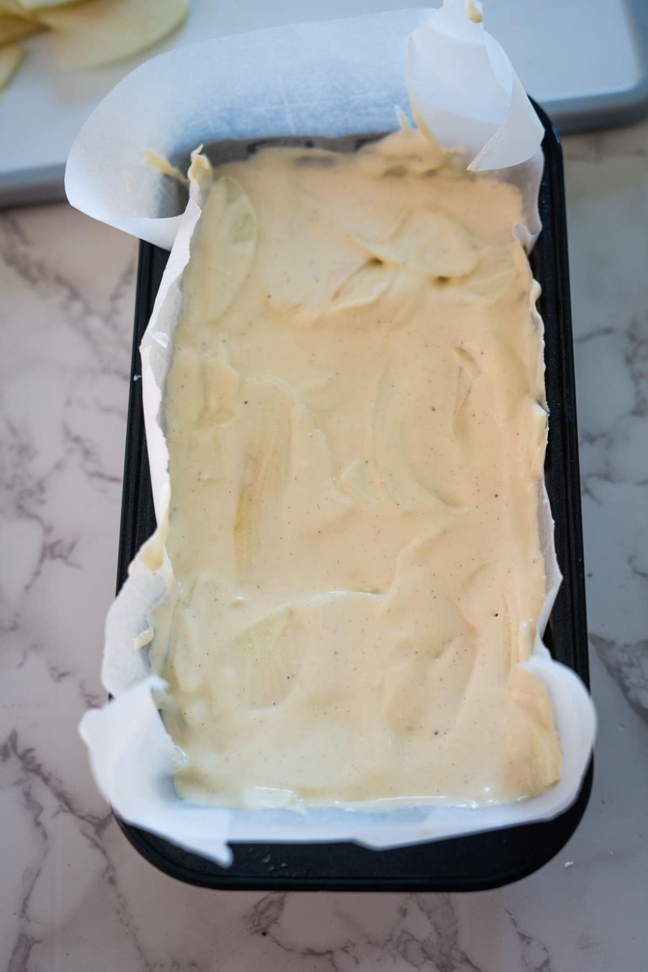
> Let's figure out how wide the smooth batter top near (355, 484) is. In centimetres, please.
12.2 centimetres.
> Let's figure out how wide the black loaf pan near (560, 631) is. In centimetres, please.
14.3 centimetres.
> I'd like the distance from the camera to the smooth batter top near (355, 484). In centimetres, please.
50.8 centimetres.
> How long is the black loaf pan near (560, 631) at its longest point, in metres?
0.241 metres.
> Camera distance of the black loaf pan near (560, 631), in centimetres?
46.9 centimetres.
